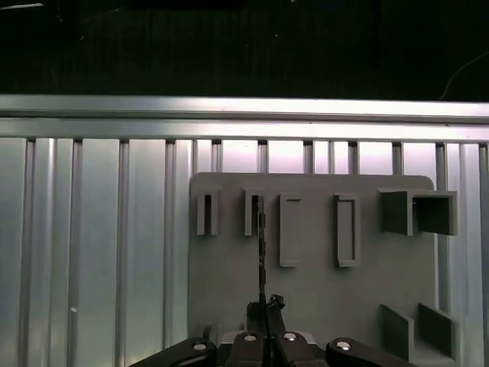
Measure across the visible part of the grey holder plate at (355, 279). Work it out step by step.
Physical span ~ 20.8 cm
Edge pixels: (190, 267), (435, 271)
Span in pixels = sqrt((435 - 190)**2 + (271 - 267)**2) = 245 px
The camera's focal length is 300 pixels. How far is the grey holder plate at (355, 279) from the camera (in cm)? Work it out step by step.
Distance from the camera = focal length * physical span / span in pixels = 300 * 20.8 / 245 = 25.5 cm
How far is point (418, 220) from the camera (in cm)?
25.7
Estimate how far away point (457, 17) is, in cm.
109.8
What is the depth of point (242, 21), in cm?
105.5
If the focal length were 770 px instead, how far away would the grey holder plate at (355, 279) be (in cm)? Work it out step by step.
Distance from the camera = focal length * physical span / span in pixels = 770 * 20.8 / 245 = 65.4 cm
